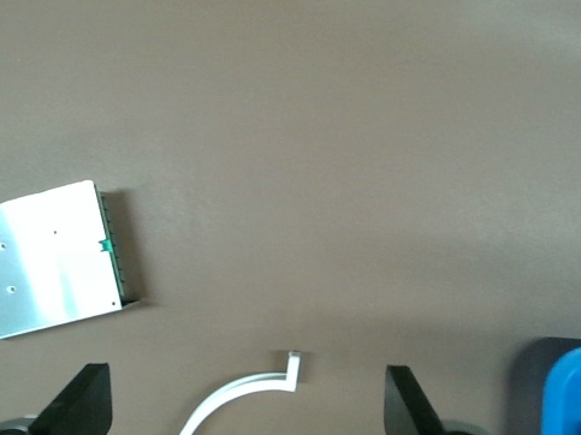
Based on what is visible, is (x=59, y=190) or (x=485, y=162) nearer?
(x=59, y=190)

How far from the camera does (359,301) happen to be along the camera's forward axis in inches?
14.62

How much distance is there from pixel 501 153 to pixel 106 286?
32.0 centimetres

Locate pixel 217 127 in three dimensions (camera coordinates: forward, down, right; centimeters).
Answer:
(37.8, -7.3, -6.0)

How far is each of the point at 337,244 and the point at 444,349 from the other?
0.12 meters

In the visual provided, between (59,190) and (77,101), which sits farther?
(77,101)

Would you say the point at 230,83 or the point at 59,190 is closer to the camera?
the point at 59,190

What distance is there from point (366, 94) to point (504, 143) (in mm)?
116

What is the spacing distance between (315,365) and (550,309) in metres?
0.19

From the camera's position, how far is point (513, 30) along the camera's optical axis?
374 mm

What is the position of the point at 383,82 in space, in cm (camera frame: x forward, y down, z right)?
(37.5, -10.9, 7.4)

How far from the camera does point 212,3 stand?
1.251ft

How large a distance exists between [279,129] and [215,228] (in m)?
0.10

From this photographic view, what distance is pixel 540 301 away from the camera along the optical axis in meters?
0.37

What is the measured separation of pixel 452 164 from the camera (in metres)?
0.37

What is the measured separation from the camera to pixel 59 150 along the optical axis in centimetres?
38.1

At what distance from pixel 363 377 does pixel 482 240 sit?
0.469 ft

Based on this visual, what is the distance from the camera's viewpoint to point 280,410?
370mm

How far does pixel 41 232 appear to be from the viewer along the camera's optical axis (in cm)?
34.0

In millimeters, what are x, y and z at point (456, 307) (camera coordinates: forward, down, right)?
(369, 70, 130)

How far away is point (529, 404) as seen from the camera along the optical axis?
0.37m
